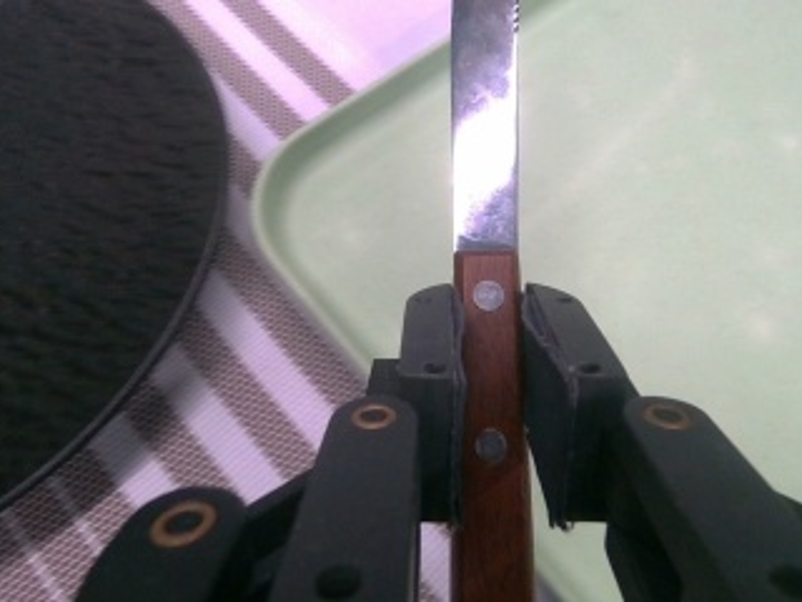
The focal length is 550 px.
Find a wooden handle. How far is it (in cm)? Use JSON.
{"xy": [494, 533], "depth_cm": 8.4}
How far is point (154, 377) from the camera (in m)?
0.159
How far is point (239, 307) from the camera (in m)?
0.169
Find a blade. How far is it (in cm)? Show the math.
Pixel: (482, 174)
Edge pixels: (454, 125), (515, 125)
Size in the image = 515 − 454 = 61 px
Physical size ≈ 1.1 cm
Distance from the camera = focal length × physical size / size in the image = 550 × 1.1 / 61 = 9.9 cm
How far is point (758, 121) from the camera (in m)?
0.207
